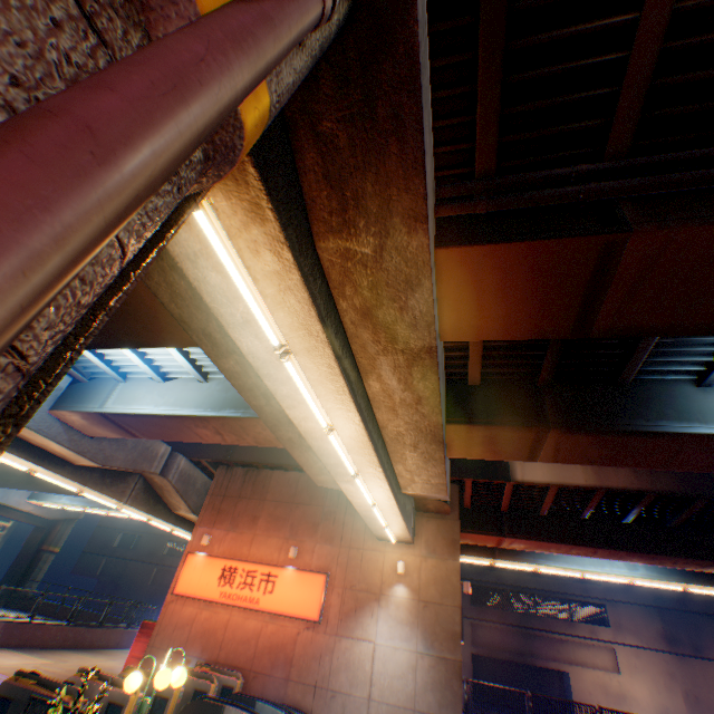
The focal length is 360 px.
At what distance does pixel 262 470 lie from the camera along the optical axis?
18.2m

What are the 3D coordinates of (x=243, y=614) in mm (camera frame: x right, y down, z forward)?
(-4569, 10377, 14406)

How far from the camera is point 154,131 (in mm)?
684

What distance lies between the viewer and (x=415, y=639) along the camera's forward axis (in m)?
12.8

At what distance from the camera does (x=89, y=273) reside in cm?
95

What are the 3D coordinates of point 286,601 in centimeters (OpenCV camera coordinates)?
(-282, 973, 1419)

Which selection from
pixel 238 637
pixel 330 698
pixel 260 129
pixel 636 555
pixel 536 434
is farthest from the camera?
pixel 636 555

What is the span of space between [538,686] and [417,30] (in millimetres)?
43473

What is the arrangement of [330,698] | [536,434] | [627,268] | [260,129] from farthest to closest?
[330,698]
[536,434]
[627,268]
[260,129]

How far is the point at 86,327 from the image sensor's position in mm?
1718

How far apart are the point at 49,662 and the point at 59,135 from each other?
23.3 metres

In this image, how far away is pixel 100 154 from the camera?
23.0 inches

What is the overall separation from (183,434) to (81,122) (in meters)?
14.0

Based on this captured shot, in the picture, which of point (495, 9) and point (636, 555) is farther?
point (636, 555)

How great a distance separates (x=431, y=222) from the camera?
466cm

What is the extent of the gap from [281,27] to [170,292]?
17.2 feet

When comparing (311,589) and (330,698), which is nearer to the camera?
(330,698)

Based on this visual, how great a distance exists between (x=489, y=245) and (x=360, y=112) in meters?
2.54

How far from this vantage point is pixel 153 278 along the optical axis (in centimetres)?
548

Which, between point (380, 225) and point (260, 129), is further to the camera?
point (380, 225)

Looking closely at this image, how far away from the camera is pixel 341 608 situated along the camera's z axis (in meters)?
13.8

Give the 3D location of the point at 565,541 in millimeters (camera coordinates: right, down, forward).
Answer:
(9635, 8550, 16531)

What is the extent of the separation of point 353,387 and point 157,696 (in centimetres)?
1090
